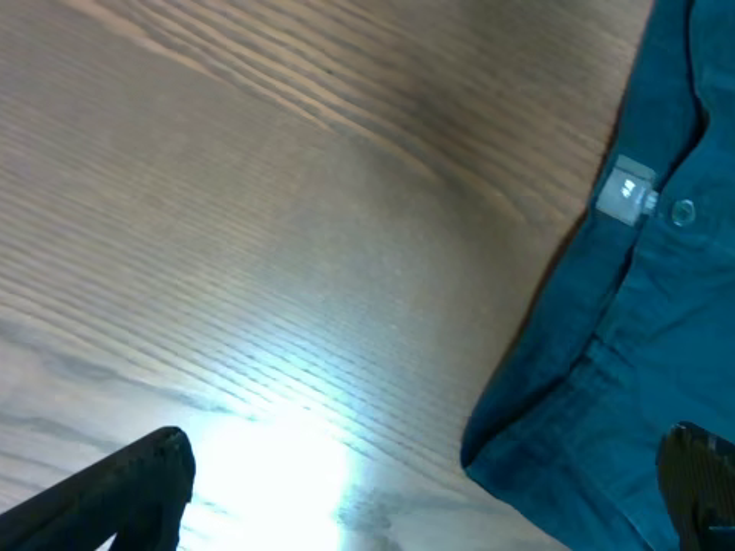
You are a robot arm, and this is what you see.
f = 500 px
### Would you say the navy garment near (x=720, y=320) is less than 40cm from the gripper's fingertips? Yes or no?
yes

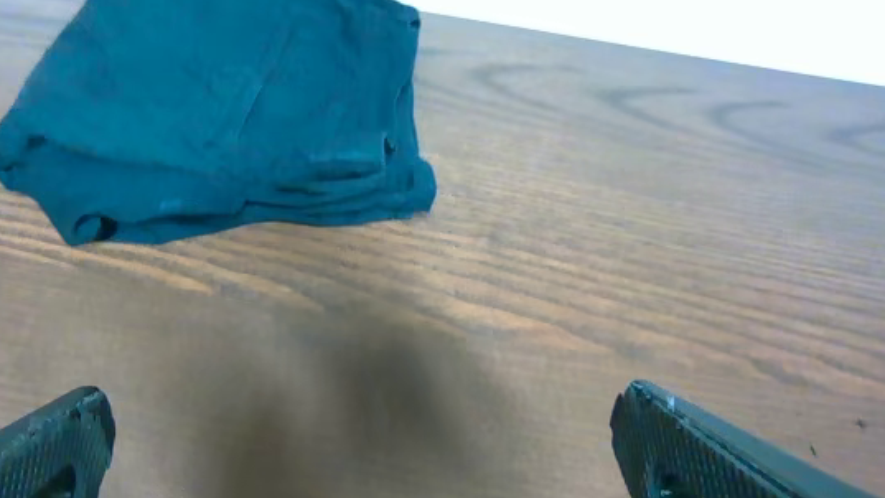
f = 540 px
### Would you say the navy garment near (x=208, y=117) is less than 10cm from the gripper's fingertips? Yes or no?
no

